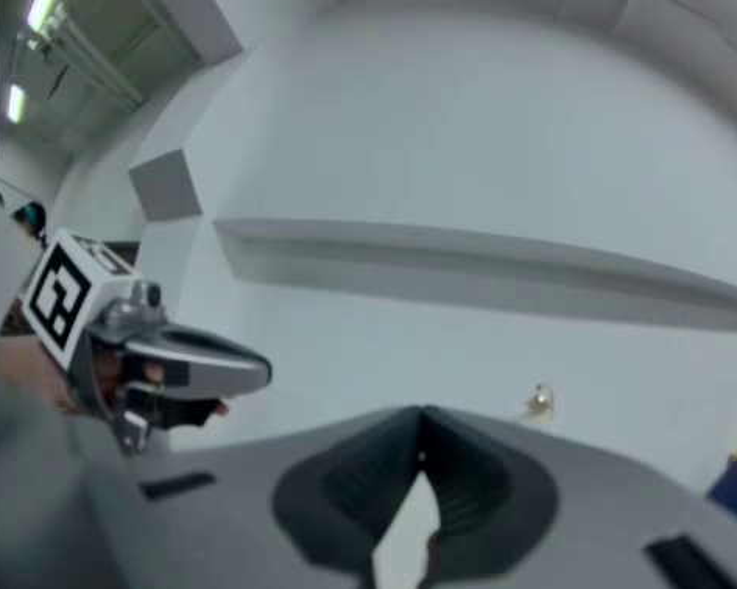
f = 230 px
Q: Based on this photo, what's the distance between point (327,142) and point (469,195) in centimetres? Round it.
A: Around 42 centimeters
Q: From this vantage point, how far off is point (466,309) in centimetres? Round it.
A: Around 61 centimeters
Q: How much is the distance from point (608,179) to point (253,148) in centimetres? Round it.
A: Around 107 centimeters
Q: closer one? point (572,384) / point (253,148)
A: Point (572,384)
